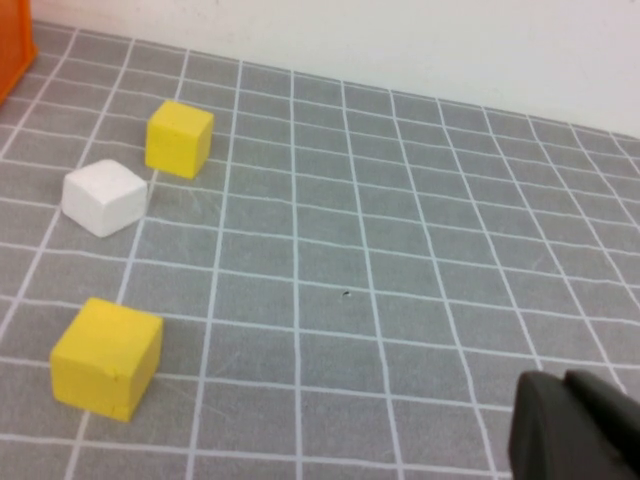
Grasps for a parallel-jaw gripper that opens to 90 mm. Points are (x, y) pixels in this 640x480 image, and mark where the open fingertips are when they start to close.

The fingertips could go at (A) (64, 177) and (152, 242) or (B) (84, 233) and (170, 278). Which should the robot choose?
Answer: A

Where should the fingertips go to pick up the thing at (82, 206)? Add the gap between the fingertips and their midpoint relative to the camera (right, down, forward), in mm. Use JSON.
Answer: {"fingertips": [[40, 191], [169, 222]], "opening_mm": 78, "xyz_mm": [-129, -28, 372]}

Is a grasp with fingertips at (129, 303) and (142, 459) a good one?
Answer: Yes

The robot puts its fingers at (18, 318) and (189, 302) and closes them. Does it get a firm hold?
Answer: No

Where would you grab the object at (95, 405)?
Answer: [[48, 353], [170, 389]]

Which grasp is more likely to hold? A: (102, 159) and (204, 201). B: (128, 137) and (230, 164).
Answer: B

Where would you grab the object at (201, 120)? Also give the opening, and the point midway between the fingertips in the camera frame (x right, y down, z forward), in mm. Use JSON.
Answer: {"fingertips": [[139, 139], [218, 163]], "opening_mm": 58, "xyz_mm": [-99, -73, 433]}

